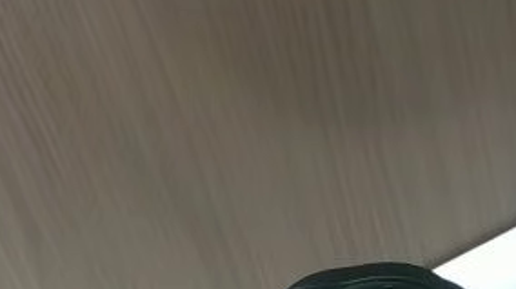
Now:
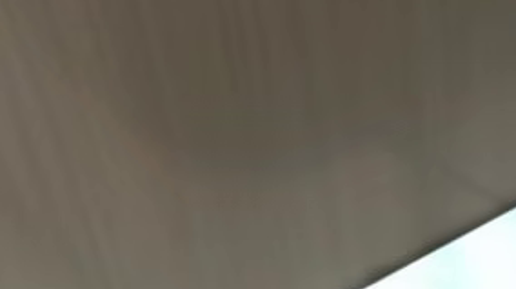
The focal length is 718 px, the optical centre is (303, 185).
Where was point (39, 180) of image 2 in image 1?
[154, 134]
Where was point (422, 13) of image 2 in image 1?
out of view
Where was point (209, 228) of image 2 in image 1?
[318, 181]
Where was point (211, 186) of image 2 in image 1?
[318, 139]
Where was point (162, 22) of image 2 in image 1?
out of view
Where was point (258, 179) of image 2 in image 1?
[364, 132]
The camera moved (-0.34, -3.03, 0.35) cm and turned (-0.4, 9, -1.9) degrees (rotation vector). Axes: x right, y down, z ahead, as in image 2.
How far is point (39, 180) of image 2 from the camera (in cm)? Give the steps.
In image 1: (154, 134)
Lens distortion: small
With the camera's turn undone = (154, 134) rotated by (0.4, -9, 1.9) degrees = (33, 119)
Parallax in y = 119 − 180 = -61 px
Pixels from centre = 119 − 185 = -66 px
Depth = (focal length × move down − pixels from centre × move ahead) ÷ parallax = (718 × (-3.03) − (-66) × 0.35) ÷ (-61) = (-2175.54 − (-23.1)) ÷ (-61) = -2152.44 ÷ (-61) = 35.3 cm
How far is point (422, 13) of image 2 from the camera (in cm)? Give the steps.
In image 1: out of view, so can't triangulate
Estimated depth ≈ 44.6 cm
